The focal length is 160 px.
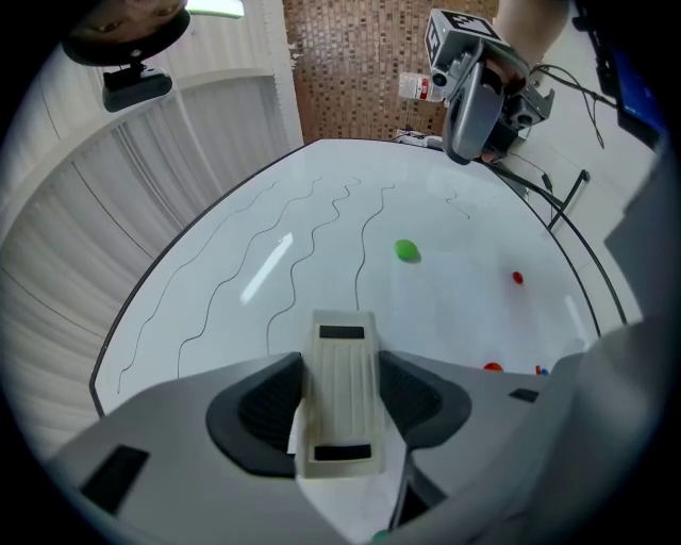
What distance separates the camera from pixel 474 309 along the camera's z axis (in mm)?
146

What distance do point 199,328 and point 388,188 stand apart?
0.399m

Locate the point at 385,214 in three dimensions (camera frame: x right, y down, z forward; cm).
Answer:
(7.5, -8.9, 25.5)

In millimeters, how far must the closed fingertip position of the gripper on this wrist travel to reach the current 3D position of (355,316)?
19

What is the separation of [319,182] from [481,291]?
36.9cm

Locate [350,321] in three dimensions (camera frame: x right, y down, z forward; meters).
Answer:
(0.007, 0.038, 0.108)

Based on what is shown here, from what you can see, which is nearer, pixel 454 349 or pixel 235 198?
pixel 454 349

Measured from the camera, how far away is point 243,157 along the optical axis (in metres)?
1.473

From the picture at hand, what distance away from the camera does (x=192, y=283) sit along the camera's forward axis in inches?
7.23

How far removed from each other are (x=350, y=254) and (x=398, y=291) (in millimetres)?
74

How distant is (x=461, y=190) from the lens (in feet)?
1.088

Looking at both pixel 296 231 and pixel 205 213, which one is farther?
pixel 205 213

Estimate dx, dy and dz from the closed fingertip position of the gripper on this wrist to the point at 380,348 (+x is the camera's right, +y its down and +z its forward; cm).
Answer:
(2.7, 1.9, 2.2)

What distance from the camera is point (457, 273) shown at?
0.177 meters

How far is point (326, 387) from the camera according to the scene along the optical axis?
8.5 centimetres

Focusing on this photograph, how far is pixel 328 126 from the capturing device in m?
1.680

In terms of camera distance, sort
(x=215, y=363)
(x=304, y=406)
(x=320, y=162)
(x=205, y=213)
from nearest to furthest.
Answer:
(x=304, y=406)
(x=215, y=363)
(x=205, y=213)
(x=320, y=162)

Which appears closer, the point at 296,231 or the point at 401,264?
the point at 401,264

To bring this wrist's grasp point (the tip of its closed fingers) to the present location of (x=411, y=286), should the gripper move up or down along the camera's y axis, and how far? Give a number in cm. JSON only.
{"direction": "up", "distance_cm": 3.2}

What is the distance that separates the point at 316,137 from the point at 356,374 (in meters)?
2.576

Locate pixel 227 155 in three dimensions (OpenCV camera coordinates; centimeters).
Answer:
(-119.8, -118.2, 127.1)

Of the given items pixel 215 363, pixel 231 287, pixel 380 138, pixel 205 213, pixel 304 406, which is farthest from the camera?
pixel 380 138

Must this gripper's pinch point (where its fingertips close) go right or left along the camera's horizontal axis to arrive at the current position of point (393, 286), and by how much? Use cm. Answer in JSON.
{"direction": "right", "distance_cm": 4.9}

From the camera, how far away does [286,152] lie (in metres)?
2.048

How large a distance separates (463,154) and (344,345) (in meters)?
0.177

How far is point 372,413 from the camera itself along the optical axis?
3.06 inches

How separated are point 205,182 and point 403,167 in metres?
1.713
